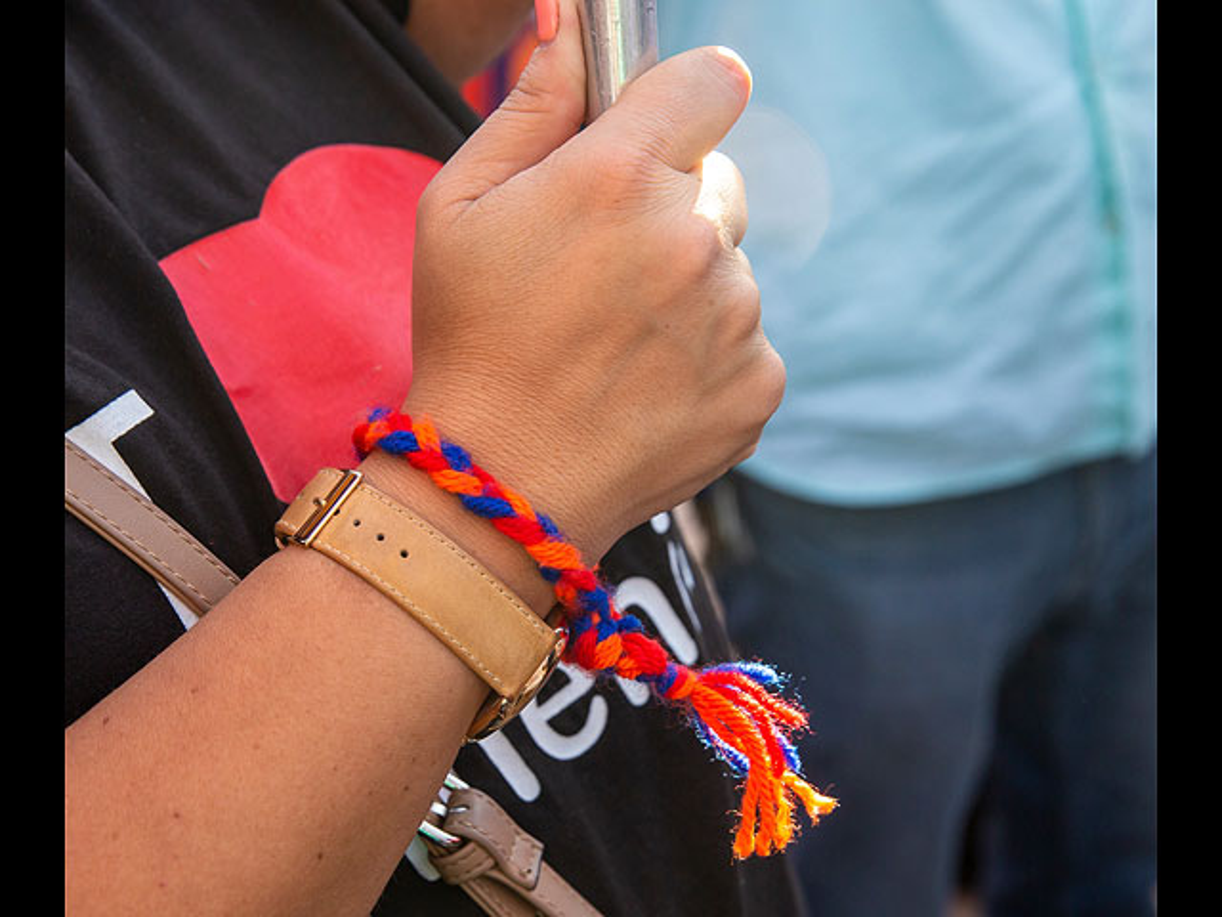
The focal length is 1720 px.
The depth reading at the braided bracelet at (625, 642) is 40.7 cm.
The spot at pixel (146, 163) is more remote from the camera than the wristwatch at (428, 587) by 7.8 cm.
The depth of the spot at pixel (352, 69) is 49.9 cm.
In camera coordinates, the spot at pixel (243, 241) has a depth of 43.8 cm.
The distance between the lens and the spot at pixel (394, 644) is 36.1 cm.
